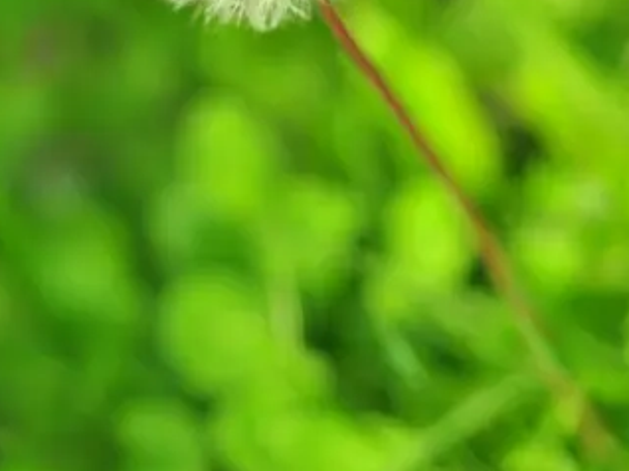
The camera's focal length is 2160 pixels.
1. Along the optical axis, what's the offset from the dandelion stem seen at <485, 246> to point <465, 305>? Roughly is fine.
~0.08m
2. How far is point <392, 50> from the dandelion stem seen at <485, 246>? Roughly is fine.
~0.13m
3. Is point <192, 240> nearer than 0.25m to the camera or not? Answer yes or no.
no
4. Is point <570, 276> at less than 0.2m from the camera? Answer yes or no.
no
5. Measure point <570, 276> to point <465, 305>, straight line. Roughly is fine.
~0.02m
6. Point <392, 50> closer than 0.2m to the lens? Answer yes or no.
no
